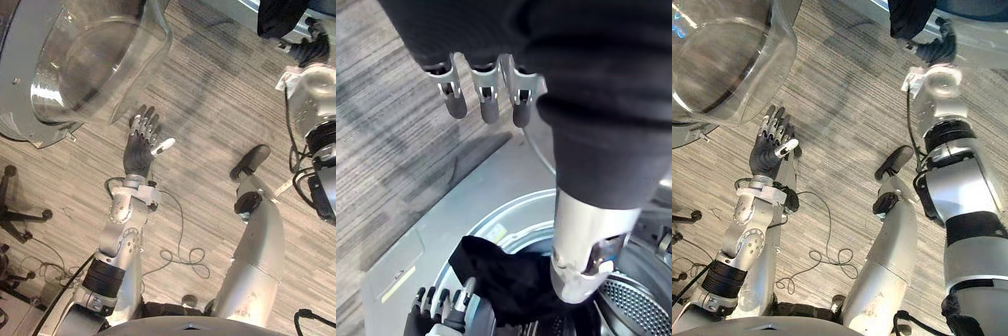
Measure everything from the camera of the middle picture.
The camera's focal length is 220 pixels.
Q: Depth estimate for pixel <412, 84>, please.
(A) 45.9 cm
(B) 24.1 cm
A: A
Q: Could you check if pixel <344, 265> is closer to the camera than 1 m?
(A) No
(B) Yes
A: B
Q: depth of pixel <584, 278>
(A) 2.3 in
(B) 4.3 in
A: B
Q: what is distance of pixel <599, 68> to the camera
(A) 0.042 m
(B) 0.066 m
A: A
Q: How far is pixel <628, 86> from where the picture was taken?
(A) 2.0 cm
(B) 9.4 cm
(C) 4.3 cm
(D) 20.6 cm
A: C
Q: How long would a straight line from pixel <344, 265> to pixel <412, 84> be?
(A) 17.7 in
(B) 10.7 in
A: A
